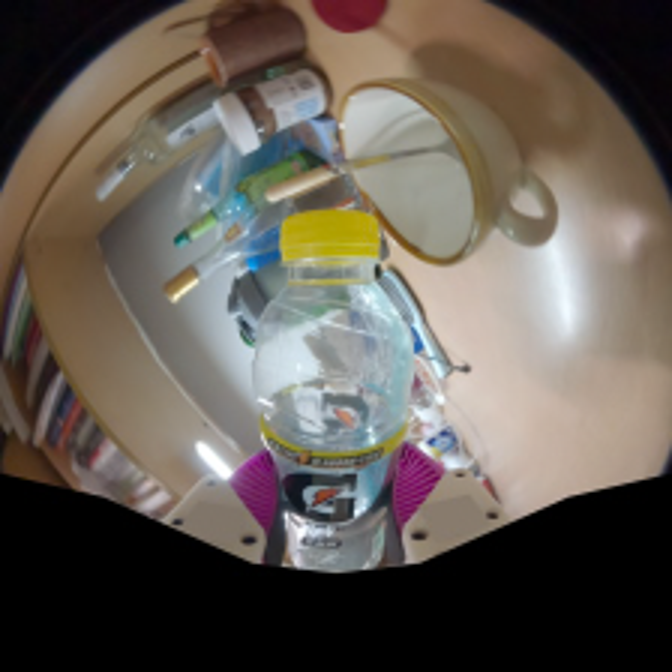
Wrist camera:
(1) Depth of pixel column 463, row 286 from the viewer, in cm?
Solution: ~22.6 centimetres
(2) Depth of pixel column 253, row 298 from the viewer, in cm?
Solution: ~30.7 centimetres
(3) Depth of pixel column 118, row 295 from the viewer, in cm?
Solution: ~43.1 centimetres
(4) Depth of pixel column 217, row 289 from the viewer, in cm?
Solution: ~55.4 centimetres
